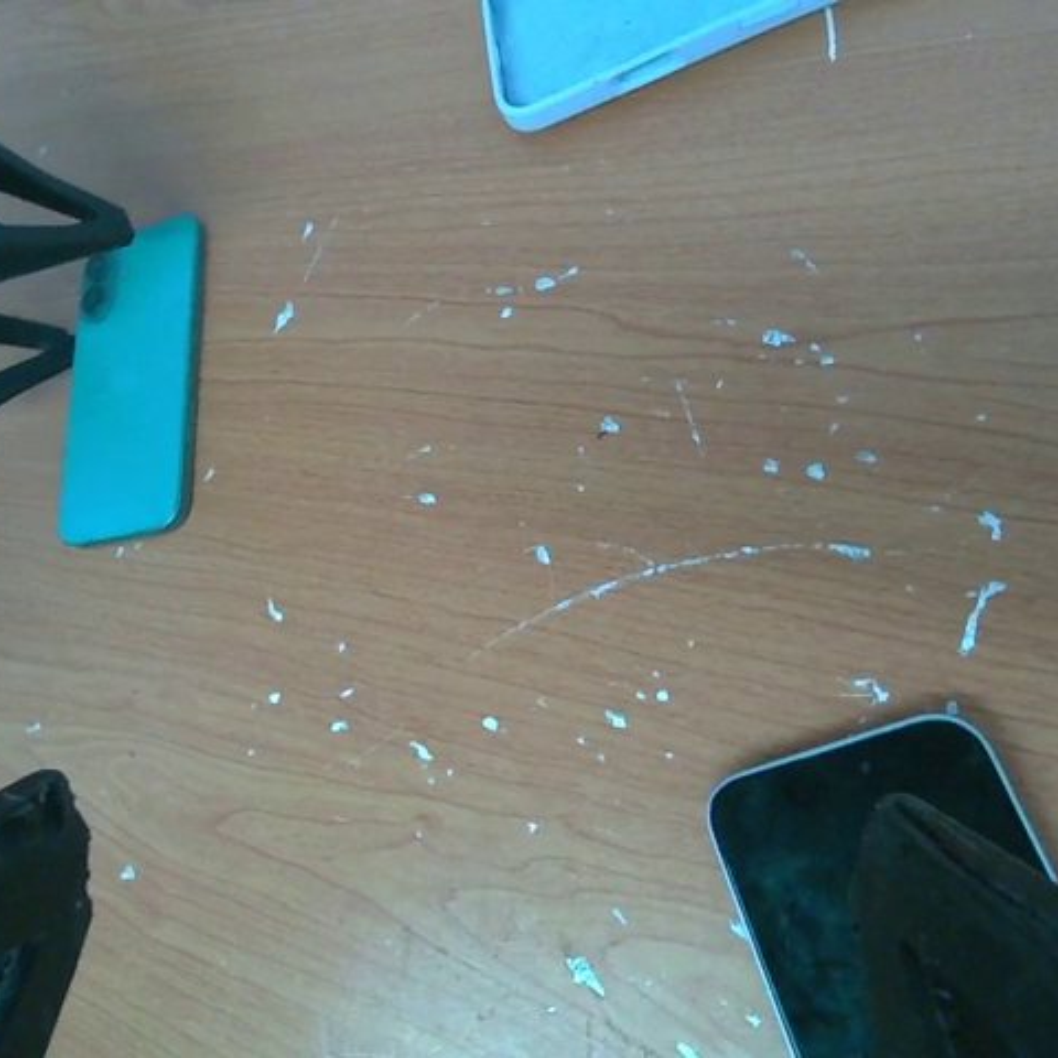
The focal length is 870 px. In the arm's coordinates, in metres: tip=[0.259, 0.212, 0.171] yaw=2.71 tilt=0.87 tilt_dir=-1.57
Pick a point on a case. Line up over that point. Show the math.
Case: pixel (563, 56)
Going straight down, the gripper lands at: (733, 792)
Gap right in the image: about -0.037 m
Gap up in the image: about 0.256 m
Image right, in the arm's axes = (cos(yaw), sin(yaw)) = (cos(2.71), sin(2.71)) = (-0.908, 0.418)
Image up, in the arm's axes = (-sin(yaw), cos(yaw)) = (-0.418, -0.908)
Move = gap right * image right + gap up * image up = -0.037 * (-0.908, 0.418) + 0.256 * (-0.418, -0.908) = (-0.073, -0.248) m
Goal = tip + move = (0.259, 0.212) + (-0.073, -0.248) = (0.186, -0.036) m
Distance to move = sqrt((-0.073)^2 + (-0.248)^2) = 0.259 m
Lined up before moving (within 0.02 m)? 0.259 >= 0.02, so no
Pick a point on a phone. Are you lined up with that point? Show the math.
Phone: pixel (126, 468)
Going straight down, the gripper lands at: (733, 792)
Gap right in the image: about -0.237 m
Gap up in the image: about 0.129 m
Image right, in the arm's axes = (cos(yaw), sin(yaw)) = (cos(2.71), sin(2.71)) = (-0.908, 0.418)
Image up, in the arm's axes = (-sin(yaw), cos(yaw)) = (-0.418, -0.908)
Move = gap right * image right + gap up * image up = -0.237 * (-0.908, 0.418) + 0.129 * (-0.418, -0.908) = (0.161, -0.216) m
Goal = tip + move = (0.259, 0.212) + (0.161, -0.216) = (0.420, -0.004) m
Distance to move = sqrt(0.161^2 + (-0.216)^2) = 0.269 m
Lined up (within 0.02 m)? 0.269 >= 0.02, so no
